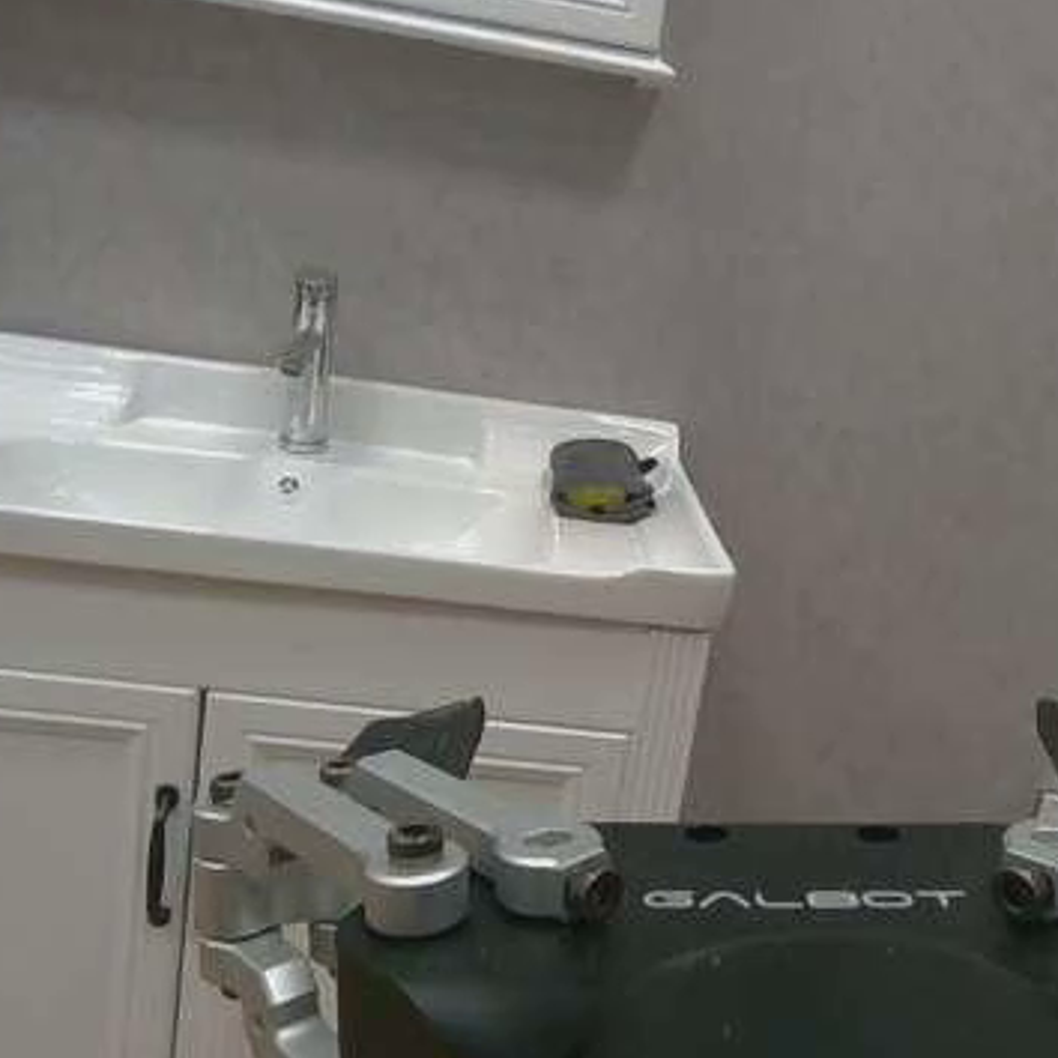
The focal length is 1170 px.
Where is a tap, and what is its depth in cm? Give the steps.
Location: (306, 357)
Edges: (298, 453), (309, 271)
Apparent size = sqrt((309 - 298)^2 + (453 - 271)^2) = 182 px
True size ≈ 19.5 cm
Depth = focal length * true size / apparent size = 1170 * 19.5 / 182 = 125.4 cm
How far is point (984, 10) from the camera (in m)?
1.291
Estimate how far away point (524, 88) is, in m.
1.256
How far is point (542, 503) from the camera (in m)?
1.202
